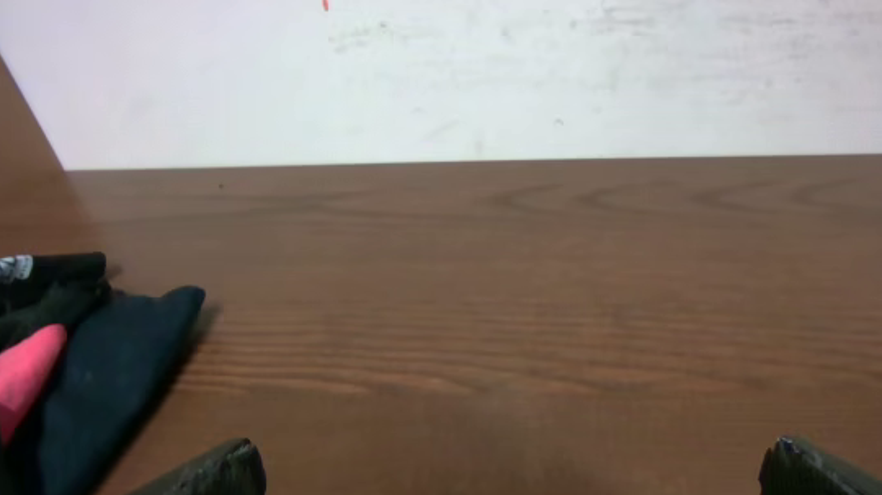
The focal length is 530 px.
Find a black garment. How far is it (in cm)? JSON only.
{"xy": [128, 342], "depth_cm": 32.1}
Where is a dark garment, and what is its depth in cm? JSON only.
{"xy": [71, 301], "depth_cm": 33.8}
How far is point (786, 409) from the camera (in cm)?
30.2
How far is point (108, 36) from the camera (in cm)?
53.5
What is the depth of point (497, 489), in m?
0.266
